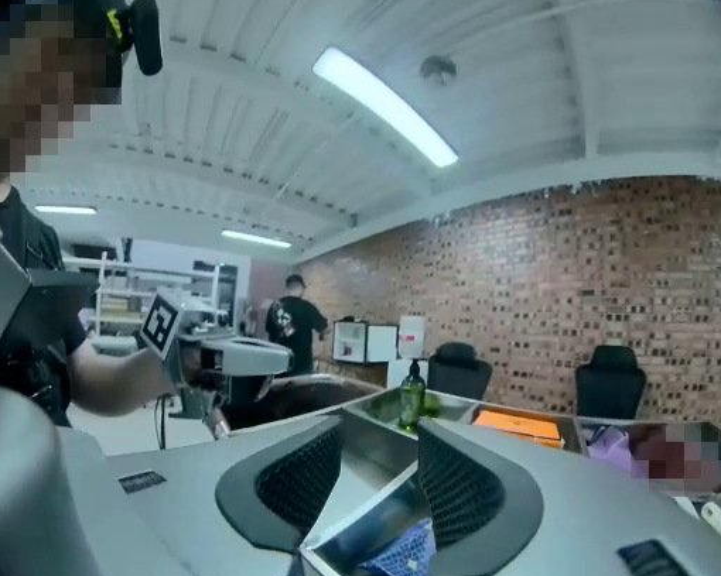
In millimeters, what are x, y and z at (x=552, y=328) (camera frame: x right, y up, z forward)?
(2018, -378, 1718)

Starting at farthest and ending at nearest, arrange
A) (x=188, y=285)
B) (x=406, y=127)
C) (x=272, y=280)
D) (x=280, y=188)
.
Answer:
(x=272, y=280), (x=188, y=285), (x=280, y=188), (x=406, y=127)

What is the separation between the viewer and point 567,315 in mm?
1620

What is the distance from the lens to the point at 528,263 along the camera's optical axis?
2.017 metres

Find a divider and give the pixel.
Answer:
(362, 501)

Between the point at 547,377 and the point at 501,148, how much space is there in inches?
110.48

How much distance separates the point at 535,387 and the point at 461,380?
99.2cm

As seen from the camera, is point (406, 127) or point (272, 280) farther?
point (272, 280)

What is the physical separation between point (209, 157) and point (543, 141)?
457.6cm

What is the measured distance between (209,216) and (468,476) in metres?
6.582

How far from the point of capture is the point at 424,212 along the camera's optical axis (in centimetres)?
326.2

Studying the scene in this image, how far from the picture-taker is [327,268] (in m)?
5.301

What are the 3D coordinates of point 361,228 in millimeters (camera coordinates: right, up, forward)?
(7, 1284, 4476)

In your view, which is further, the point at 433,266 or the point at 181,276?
the point at 181,276

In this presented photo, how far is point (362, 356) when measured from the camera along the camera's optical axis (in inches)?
119.59

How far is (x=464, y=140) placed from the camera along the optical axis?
2.217m

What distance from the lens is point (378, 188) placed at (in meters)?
3.594

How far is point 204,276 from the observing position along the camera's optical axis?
15.333 ft
